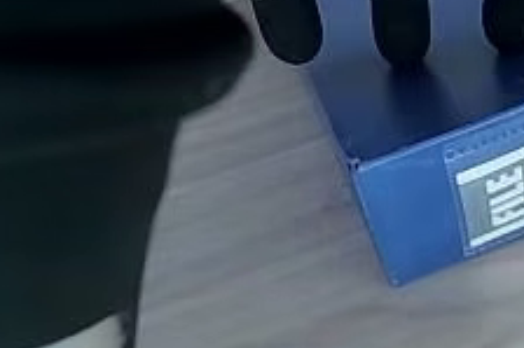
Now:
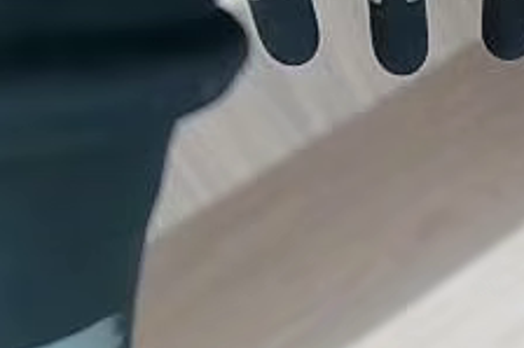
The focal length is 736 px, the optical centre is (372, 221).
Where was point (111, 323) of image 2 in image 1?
on the gripper
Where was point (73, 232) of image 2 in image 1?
on the gripper
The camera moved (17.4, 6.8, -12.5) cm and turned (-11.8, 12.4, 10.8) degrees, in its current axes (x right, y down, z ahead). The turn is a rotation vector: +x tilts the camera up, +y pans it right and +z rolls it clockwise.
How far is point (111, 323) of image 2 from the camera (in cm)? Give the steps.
Match in image 1: it moves with the camera, so can't triangulate
Depth by eye ≈ 6.7 cm
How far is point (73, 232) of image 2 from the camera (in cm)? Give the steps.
Match in image 1: it moves with the camera, so can't triangulate
Depth by eye ≈ 5.9 cm
